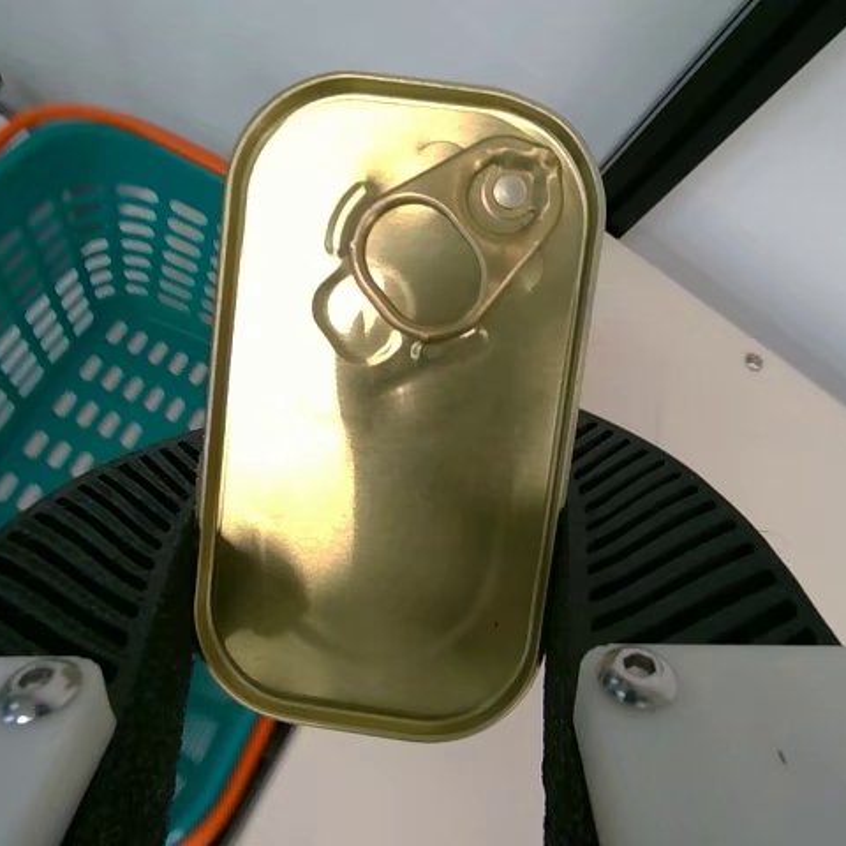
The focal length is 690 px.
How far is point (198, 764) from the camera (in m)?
0.331
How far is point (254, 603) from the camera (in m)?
0.100
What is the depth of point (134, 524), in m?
0.098
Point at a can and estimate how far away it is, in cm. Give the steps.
Location: (413, 224)
Edges: (339, 727), (432, 83)
Size in pixels = √((432 − 339)² + (727 − 83)²) = 651 px
Physical size ≈ 9.3 cm
Depth = focal length × physical size / size in pixels = 690 × 9.3 / 651 = 9.9 cm
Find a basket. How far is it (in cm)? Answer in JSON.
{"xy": [39, 316], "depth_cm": 46.6}
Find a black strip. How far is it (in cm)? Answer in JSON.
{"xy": [776, 36], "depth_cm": 34.8}
